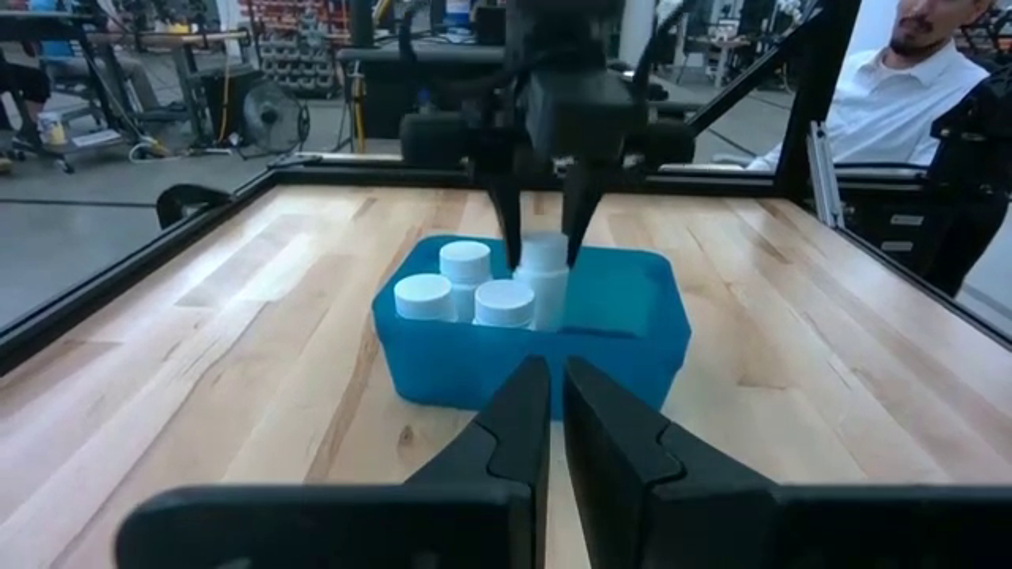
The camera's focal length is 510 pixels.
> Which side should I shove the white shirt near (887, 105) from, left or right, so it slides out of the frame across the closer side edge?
left
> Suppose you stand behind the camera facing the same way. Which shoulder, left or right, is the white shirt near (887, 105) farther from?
left
